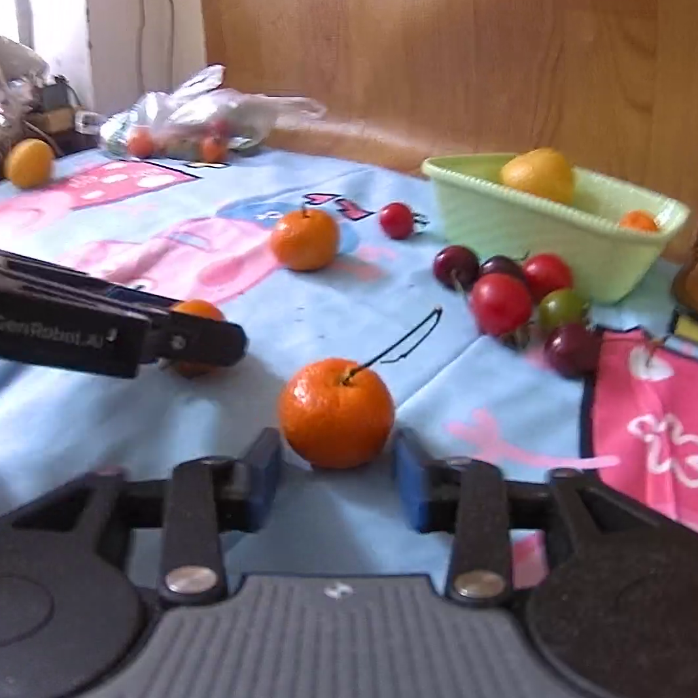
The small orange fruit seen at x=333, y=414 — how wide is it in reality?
3.6 cm
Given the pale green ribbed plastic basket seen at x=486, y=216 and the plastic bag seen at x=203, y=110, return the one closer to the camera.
The pale green ribbed plastic basket
